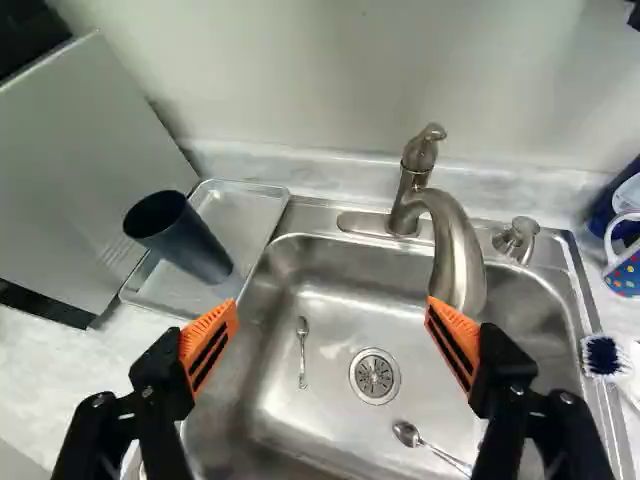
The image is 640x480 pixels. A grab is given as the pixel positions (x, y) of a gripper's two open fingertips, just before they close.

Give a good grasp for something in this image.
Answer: [[492, 225], [538, 250]]

